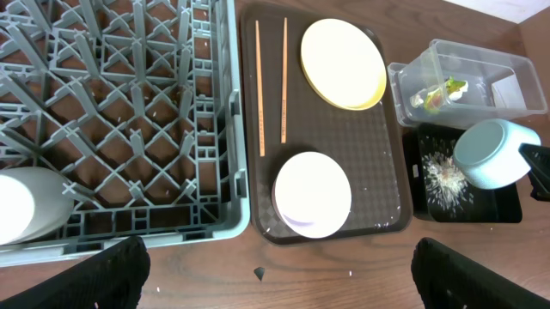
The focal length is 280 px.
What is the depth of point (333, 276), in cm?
42.3
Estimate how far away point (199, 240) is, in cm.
26.9
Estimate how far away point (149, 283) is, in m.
0.332
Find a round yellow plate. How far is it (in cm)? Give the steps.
Pixel: (342, 63)
Opposite edges: (307, 29), (378, 101)
Size in the image = √((378 - 307)² + (101 - 29)²) = 101 px
Real size ≈ 18.7 cm
Depth = focal length · real size / size in the image = 280 · 18.7 / 101 = 51.8 cm
